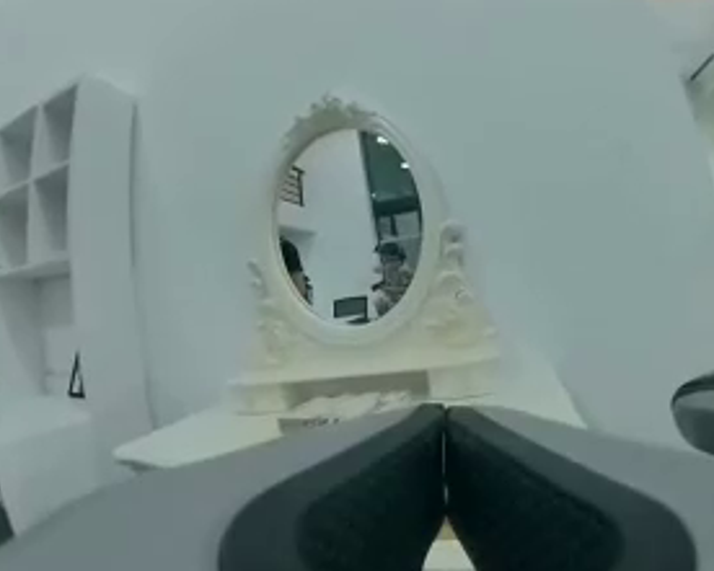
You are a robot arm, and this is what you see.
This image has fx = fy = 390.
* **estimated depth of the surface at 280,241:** 1186 mm.
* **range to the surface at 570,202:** 905 mm.
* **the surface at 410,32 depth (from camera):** 1037 mm.
